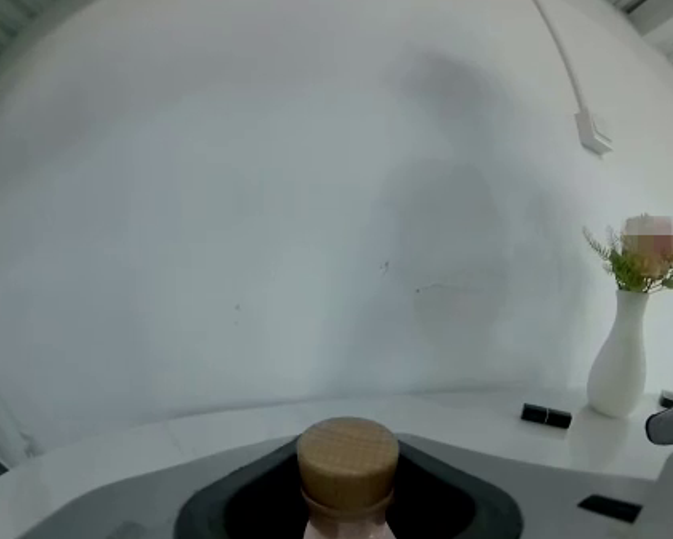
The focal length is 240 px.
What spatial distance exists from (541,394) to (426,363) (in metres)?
0.244

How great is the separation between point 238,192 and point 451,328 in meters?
0.412

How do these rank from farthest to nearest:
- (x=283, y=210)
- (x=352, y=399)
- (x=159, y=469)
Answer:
1. (x=283, y=210)
2. (x=352, y=399)
3. (x=159, y=469)

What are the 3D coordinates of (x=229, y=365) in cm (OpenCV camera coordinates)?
(-18.0, 15.4, 35.9)

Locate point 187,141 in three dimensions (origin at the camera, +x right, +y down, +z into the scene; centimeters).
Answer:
(-25.6, -23.4, 37.7)

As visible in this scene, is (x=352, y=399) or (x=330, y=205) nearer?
(x=352, y=399)

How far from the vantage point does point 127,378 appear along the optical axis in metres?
0.352

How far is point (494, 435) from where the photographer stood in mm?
223

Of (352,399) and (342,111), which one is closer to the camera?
(352,399)

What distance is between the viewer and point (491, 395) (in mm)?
330

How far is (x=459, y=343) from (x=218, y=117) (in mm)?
569

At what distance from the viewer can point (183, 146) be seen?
0.377m

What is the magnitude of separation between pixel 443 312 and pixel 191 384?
1.492 ft

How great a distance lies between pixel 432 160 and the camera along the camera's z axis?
38.6 centimetres

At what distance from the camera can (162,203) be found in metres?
0.372

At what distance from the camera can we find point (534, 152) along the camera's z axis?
1.277ft

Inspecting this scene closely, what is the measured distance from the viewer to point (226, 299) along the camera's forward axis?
36.6cm
